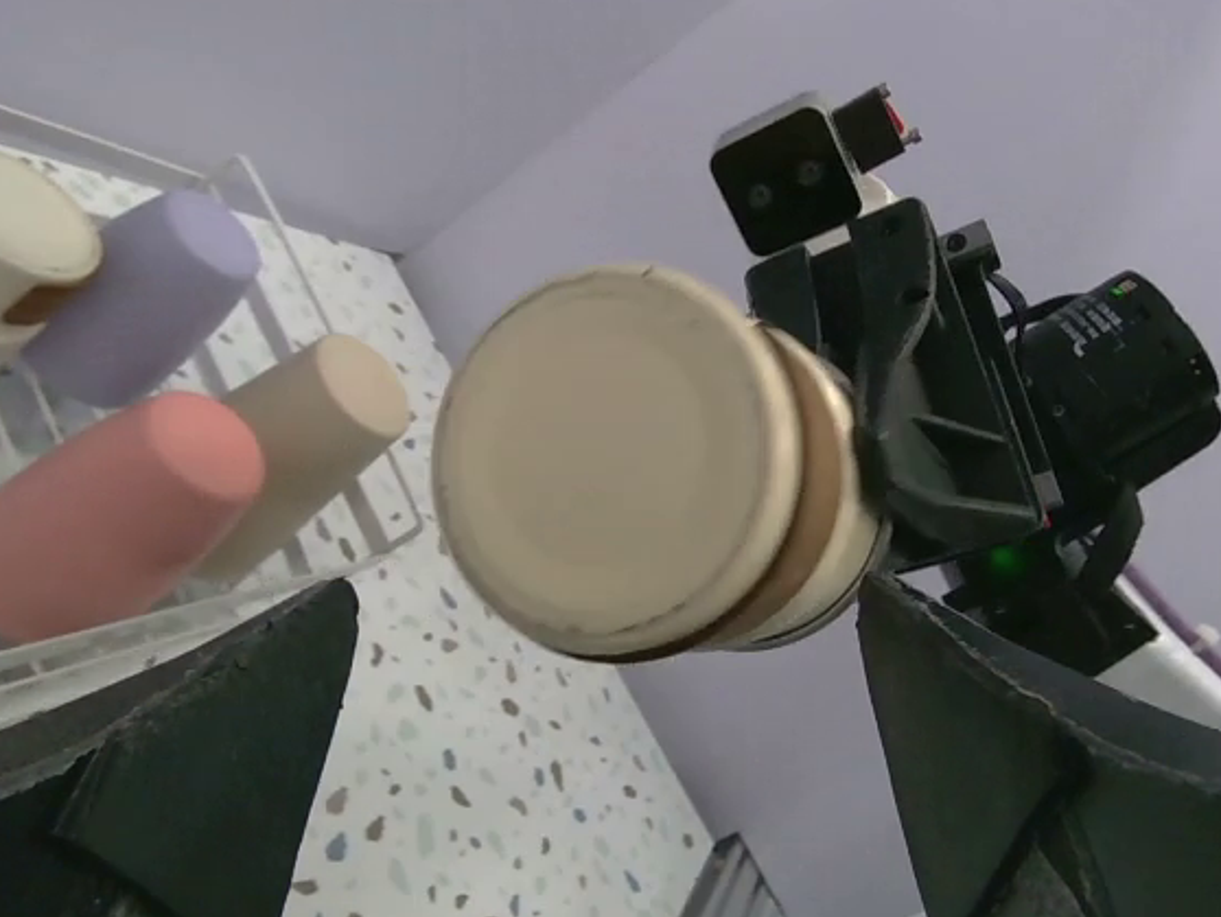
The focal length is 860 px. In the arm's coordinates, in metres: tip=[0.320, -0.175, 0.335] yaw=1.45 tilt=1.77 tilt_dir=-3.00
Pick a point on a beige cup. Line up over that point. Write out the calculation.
Beige cup: at (327, 408)
Where the gripper would land: (608, 587)
Offset right in the image ≈ -0.019 m
Offset up in the image ≈ 0.234 m
Image right, in the arm's axes = (cos(yaw), sin(yaw)) = (cos(1.45), sin(1.45)) = (0.121, 0.993)
Image up, in the arm's axes = (-sin(yaw), cos(yaw)) = (-0.993, 0.121)
Move = offset right * image right + offset up * image up = -0.019 * (0.121, 0.993) + 0.234 * (-0.993, 0.121) = (-0.235, 0.009) m
Target = tip + move = (0.320, -0.175) + (-0.235, 0.009) = (0.085, -0.166) m
Length of the move = sqrt((-0.235)^2 + 0.009^2) = 0.235 m
Lined up already (within 0.02 m)? 0.235 >= 0.02, so no
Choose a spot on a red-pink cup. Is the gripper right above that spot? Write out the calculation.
Red-pink cup: at (99, 528)
Where the gripper would land: (608, 587)
Offset right in the image ≈ -0.049 m
Offset up in the image ≈ 0.149 m
Image right, in the arm's axes = (cos(yaw), sin(yaw)) = (cos(1.45), sin(1.45)) = (0.121, 0.993)
Image up, in the arm's axes = (-sin(yaw), cos(yaw)) = (-0.993, 0.121)
Move = offset right * image right + offset up * image up = -0.049 * (0.121, 0.993) + 0.149 * (-0.993, 0.121) = (-0.154, -0.031) m
Target = tip + move = (0.320, -0.175) + (-0.154, -0.031) = (0.166, -0.206) m
Length of the move = sqrt((-0.154)^2 + (-0.031)^2) = 0.157 m
Lined up (within 0.02 m)? 0.157 >= 0.02, so no
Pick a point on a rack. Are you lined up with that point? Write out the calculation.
Rack: at (1, 427)
Where the gripper would land: (608, 587)
Offset right in the image ≈ -0.108 m
Offset up in the image ≈ 0.264 m
Image right, in the arm's axes = (cos(yaw), sin(yaw)) = (cos(1.45), sin(1.45)) = (0.121, 0.993)
Image up, in the arm's axes = (-sin(yaw), cos(yaw)) = (-0.993, 0.121)
Move = offset right * image right + offset up * image up = -0.108 * (0.121, 0.993) + 0.264 * (-0.993, 0.121) = (-0.275, -0.075) m
Target = tip + move = (0.320, -0.175) + (-0.275, -0.075) = (0.045, -0.250) m
Length of the move = sqrt((-0.275)^2 + (-0.075)^2) = 0.285 m
Lined up (within 0.02 m)? 0.285 >= 0.02, so no
